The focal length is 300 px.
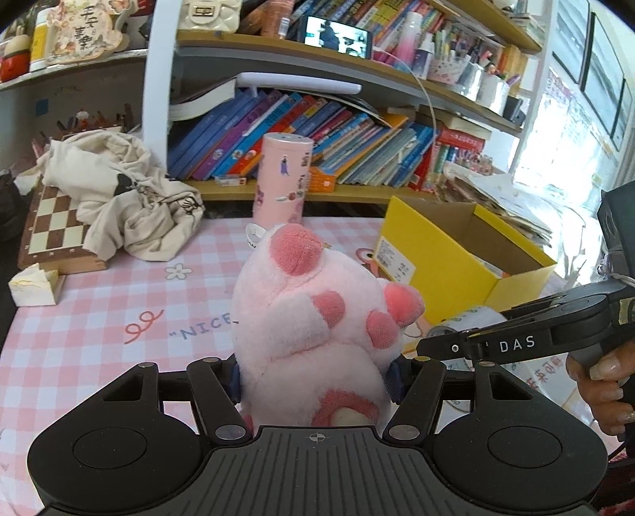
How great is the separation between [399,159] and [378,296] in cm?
66.5

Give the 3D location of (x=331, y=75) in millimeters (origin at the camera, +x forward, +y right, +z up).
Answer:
(566, 28, 454)

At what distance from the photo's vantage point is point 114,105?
0.493 meters

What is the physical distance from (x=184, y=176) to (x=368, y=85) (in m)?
0.505

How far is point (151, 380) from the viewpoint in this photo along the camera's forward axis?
0.078 m

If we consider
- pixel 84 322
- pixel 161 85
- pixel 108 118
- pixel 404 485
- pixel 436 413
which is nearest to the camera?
pixel 404 485

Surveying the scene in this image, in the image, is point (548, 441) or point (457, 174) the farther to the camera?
point (457, 174)

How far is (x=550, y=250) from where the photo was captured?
45.60 inches

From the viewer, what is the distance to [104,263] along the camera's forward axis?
332 mm

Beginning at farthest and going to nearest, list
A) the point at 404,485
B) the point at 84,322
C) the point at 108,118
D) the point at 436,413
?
1. the point at 108,118
2. the point at 84,322
3. the point at 436,413
4. the point at 404,485

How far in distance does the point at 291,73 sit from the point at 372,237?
1.333ft

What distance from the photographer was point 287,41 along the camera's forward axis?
0.380 metres

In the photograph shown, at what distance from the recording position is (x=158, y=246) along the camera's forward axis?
0.397 metres

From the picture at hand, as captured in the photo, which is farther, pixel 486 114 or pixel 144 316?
pixel 486 114

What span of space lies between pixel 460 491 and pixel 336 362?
0.063 m

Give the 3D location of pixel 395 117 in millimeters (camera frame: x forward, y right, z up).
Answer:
(628, 184, 379)

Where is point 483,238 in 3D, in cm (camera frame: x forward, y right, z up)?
(52.7, 33.1, 7.2)

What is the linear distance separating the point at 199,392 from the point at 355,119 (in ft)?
2.070

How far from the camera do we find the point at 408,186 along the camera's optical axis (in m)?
0.769

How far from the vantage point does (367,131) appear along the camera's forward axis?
2.022 feet

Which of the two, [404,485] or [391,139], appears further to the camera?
[391,139]

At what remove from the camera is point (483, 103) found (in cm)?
56.3

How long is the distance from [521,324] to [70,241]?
0.475 meters
